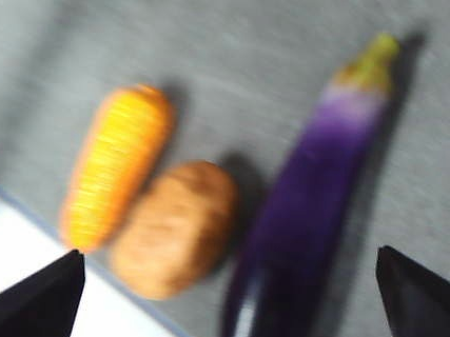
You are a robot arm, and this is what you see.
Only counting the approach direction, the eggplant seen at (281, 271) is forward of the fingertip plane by 9 centimetres.
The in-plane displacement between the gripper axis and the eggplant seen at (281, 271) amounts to 2 centimetres to the right and 7 centimetres down.
